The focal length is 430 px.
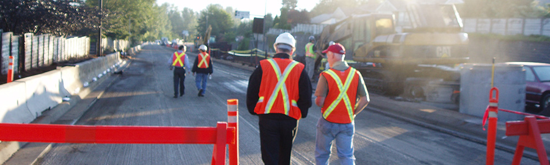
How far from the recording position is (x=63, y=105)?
9766 mm

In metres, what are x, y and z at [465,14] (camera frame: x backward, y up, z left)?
(-42.88, 6.79, -19.05)

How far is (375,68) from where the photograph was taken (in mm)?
15125

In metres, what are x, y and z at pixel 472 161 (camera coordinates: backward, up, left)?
(-6.43, -1.19, -2.97)

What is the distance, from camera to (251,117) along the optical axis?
9.84 meters

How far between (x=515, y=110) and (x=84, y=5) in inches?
734

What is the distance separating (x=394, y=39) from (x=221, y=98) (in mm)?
5603

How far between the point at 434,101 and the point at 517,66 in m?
3.21

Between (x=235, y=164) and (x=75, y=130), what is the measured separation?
1239 millimetres

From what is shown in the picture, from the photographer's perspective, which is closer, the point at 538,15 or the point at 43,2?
the point at 43,2

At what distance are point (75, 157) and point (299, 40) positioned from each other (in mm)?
43884

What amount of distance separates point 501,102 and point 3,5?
16.4m

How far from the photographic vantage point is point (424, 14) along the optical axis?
43.1 ft

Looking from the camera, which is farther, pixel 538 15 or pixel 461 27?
pixel 538 15

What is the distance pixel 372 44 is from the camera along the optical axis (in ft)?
46.9

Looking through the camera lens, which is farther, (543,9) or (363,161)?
(543,9)

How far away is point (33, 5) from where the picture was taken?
54.3ft

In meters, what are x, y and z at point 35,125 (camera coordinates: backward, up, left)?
(-3.00, -0.30, 1.67)

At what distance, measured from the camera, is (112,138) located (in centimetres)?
306

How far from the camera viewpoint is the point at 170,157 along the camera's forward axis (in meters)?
6.24

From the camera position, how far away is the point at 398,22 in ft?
177

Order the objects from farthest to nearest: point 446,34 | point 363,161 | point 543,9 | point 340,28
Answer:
point 543,9
point 340,28
point 446,34
point 363,161

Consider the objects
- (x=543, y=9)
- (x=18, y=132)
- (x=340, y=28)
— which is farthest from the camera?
(x=543, y=9)
